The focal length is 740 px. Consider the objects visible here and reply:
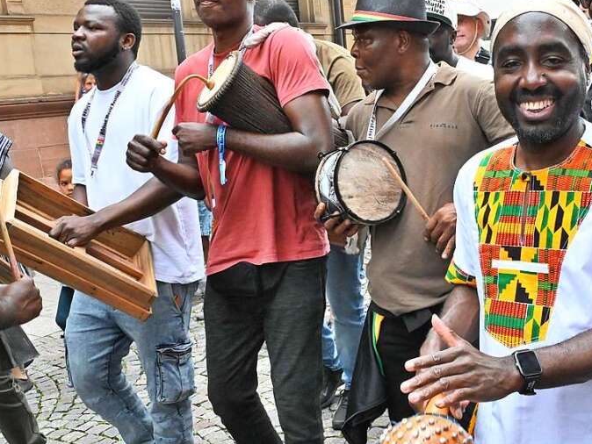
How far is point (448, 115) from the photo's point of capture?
2701mm

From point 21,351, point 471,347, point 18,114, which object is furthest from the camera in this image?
point 18,114

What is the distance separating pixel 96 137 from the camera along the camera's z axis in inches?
133

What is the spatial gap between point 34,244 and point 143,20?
33.6 feet

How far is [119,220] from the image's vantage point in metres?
3.06

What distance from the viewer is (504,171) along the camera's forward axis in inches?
71.0

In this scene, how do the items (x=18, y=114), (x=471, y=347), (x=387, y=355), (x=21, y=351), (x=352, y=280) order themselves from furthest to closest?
(x=18, y=114), (x=352, y=280), (x=21, y=351), (x=387, y=355), (x=471, y=347)

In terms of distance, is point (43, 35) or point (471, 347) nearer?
point (471, 347)

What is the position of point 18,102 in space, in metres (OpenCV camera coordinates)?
(-3.94, -1.70, 10.54)

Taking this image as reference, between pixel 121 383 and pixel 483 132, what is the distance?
1.99 m

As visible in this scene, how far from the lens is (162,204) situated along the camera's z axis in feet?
10.4

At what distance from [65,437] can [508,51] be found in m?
3.72

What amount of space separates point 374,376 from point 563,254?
4.40ft

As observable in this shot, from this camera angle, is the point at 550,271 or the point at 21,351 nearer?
the point at 550,271

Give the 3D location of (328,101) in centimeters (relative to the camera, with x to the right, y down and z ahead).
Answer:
(14, -49, 300)

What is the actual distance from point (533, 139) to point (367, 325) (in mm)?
1384

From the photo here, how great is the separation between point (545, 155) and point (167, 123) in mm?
2051

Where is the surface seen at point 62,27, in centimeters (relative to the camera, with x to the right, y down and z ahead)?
(-348, -291, 1109)

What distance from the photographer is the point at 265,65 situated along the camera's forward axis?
2.82 m

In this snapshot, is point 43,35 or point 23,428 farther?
point 43,35

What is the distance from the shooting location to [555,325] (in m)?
1.65

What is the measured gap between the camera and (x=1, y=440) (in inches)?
176

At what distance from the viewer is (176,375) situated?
10.7 ft
